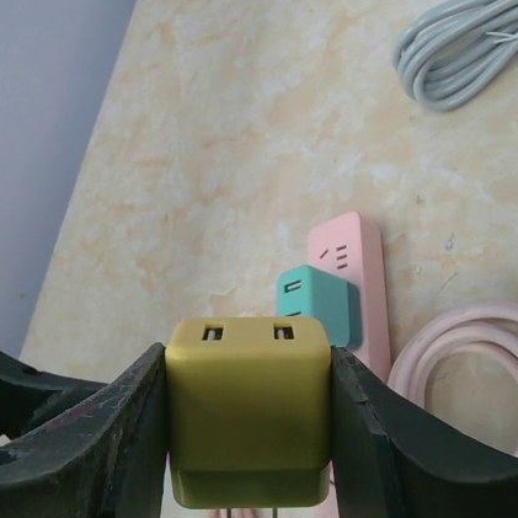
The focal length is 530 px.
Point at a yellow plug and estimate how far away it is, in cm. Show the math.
Pixel: (246, 364)
Opposite edges: (247, 317), (250, 507)
Span in pixels = √((250 - 247)² + (507 - 317)²) = 190 px
Physical span ≈ 4.8 cm
Depth = focal length · physical span / span in pixels = 530 · 4.8 / 190 = 13.4 cm
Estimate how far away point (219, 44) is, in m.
0.541
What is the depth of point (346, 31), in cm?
42.7
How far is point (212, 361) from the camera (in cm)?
12.4
